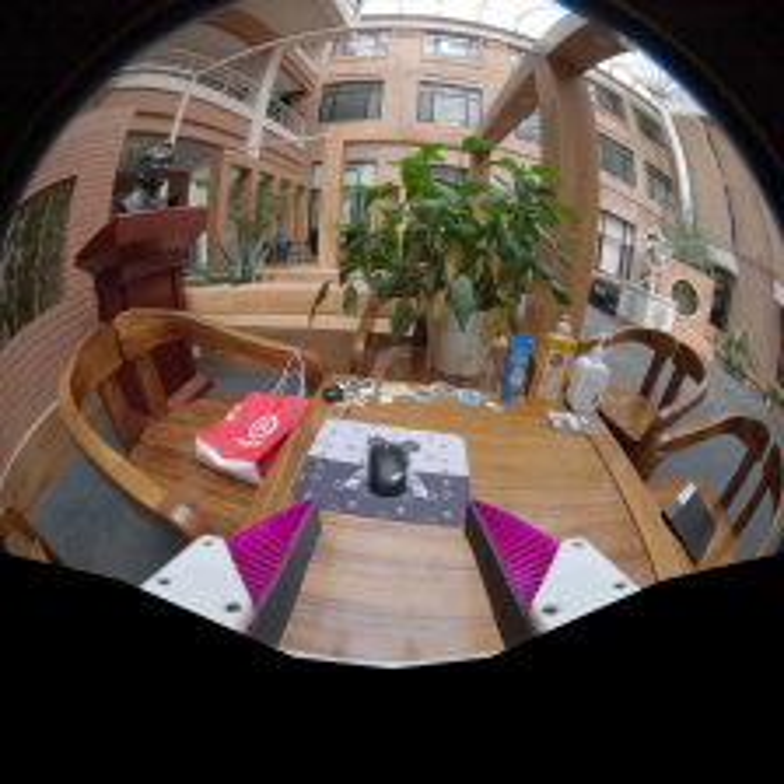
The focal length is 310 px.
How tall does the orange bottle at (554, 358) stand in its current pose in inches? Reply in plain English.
As it sits, the orange bottle at (554, 358) is 7.6 inches tall.
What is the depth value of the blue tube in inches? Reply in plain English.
The range from the camera to the blue tube is 24.1 inches.
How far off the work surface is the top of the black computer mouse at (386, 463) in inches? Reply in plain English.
Measured up from the work surface, the highest point of the black computer mouse at (386, 463) is at 1.1 inches.
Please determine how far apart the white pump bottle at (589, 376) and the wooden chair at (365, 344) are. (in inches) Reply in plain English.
The estimated distance from the wooden chair at (365, 344) to the white pump bottle at (589, 376) is 27.7 inches.
